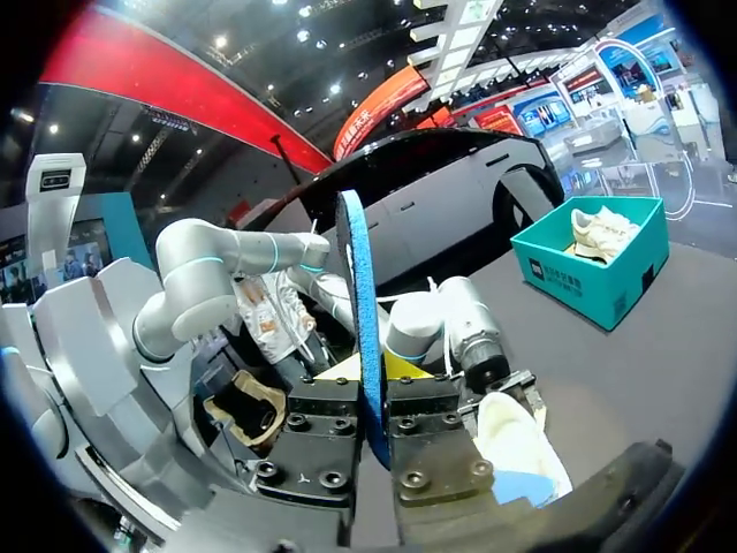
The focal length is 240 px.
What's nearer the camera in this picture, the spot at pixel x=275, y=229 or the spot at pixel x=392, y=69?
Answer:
spot at pixel x=275, y=229
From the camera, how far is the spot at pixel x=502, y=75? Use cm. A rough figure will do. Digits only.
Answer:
465
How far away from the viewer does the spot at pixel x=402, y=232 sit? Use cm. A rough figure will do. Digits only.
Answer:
256
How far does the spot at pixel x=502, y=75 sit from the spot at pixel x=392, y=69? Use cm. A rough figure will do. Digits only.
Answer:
326
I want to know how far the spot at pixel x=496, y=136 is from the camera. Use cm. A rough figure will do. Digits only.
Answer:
224
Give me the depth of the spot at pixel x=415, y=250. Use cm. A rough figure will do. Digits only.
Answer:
261
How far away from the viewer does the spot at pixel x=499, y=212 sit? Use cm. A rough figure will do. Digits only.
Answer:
243
